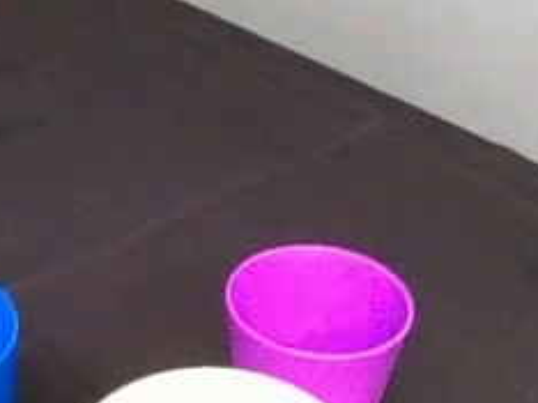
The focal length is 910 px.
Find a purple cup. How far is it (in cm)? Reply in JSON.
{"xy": [318, 314], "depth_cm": 35.4}
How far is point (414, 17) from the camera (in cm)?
91.4
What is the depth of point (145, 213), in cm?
50.5
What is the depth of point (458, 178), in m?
0.54
